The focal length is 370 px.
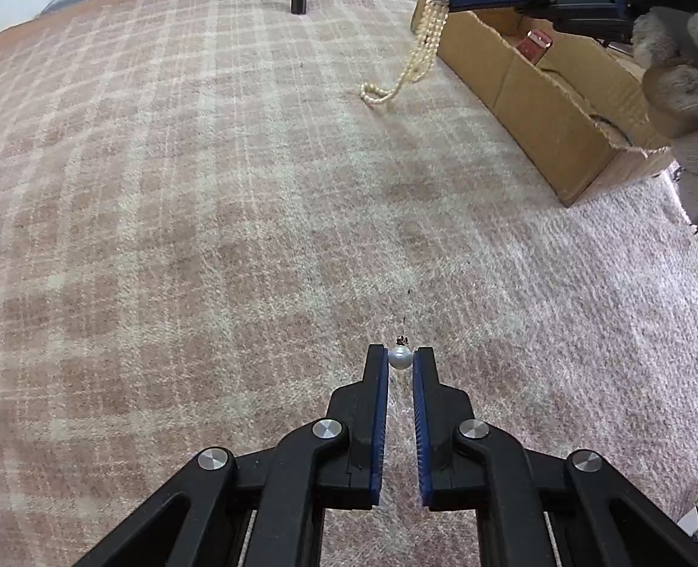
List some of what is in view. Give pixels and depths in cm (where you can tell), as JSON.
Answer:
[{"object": "multi-strand cream pearl bracelet", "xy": [414, 61]}, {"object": "single round white pearl earring", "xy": [399, 357]}, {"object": "pink-and-cream plaid blanket", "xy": [187, 198], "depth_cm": 18.6}, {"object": "open brown cardboard box", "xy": [552, 96], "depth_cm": 19.1}]

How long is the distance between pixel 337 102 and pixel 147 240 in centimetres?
15.6

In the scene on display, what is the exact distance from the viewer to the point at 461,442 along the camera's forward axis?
73mm

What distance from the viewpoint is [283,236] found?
184 millimetres

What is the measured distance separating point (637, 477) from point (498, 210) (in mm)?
190

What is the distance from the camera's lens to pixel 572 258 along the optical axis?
20.3cm

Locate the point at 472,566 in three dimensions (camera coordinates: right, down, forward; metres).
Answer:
(0.050, 0.130, 0.123)

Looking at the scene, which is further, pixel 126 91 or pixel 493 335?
pixel 126 91

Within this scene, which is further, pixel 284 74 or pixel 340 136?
pixel 284 74

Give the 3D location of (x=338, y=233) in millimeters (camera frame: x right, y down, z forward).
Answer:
(-5, -26, 189)

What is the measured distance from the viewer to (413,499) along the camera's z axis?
13.8 cm

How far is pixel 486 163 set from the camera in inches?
8.92

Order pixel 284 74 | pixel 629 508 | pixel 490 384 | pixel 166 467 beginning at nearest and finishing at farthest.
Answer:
pixel 629 508
pixel 166 467
pixel 490 384
pixel 284 74

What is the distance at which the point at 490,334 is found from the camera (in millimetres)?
174

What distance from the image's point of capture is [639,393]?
16.7 centimetres

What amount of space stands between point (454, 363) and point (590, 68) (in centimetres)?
35.6

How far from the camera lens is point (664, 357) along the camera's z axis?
180mm

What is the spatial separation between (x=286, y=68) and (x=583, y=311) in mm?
272
